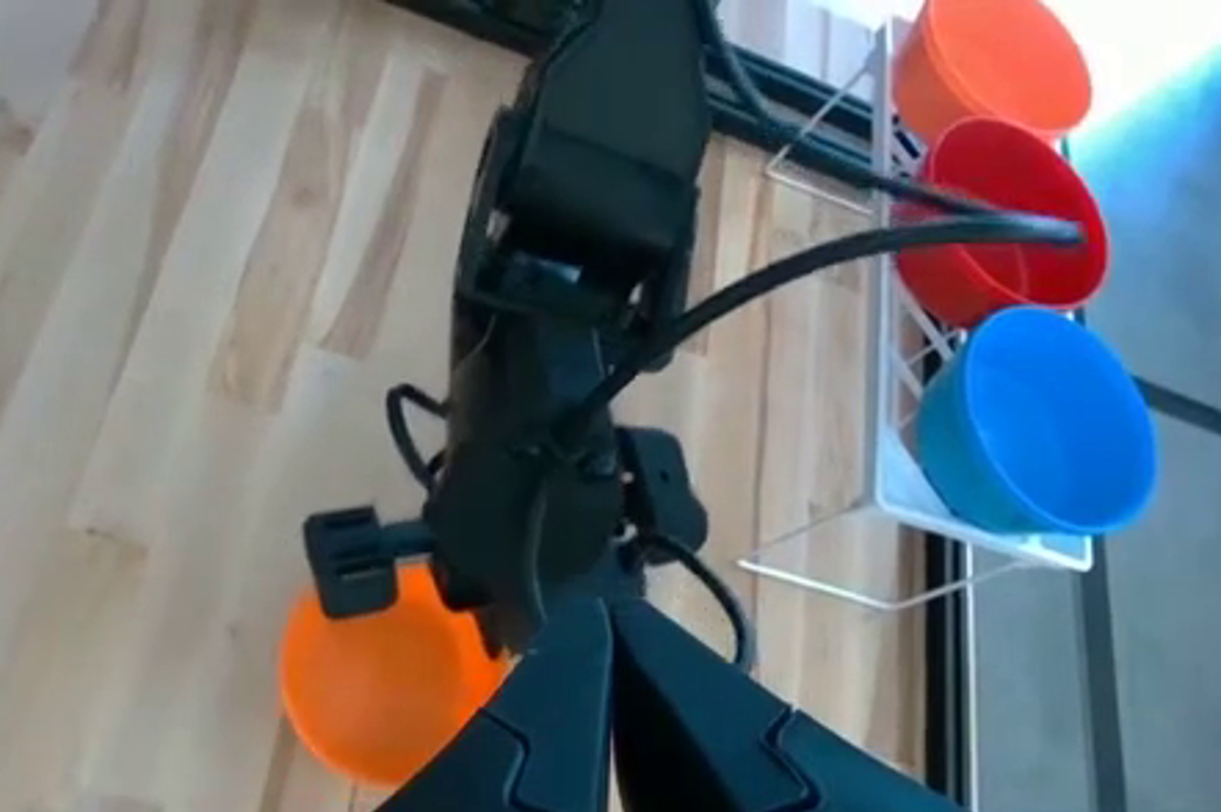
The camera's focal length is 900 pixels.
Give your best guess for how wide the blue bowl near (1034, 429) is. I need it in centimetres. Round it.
12cm
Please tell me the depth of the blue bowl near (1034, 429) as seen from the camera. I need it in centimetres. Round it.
49cm
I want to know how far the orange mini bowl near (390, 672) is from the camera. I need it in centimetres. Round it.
47cm
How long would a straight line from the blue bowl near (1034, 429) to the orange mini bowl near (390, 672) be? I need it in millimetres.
371mm
